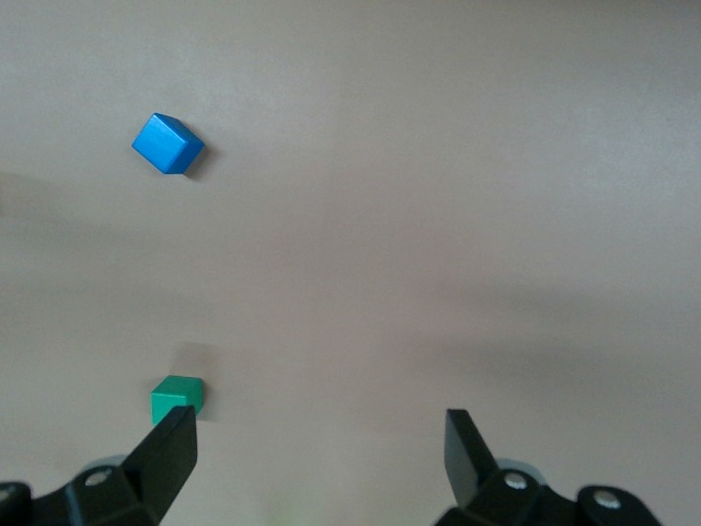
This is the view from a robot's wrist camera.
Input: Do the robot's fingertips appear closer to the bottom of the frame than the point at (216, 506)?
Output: No
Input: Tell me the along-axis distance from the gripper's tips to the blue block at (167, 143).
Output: 337 millimeters
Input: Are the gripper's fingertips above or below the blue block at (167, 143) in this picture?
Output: Below
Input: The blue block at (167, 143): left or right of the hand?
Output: Left
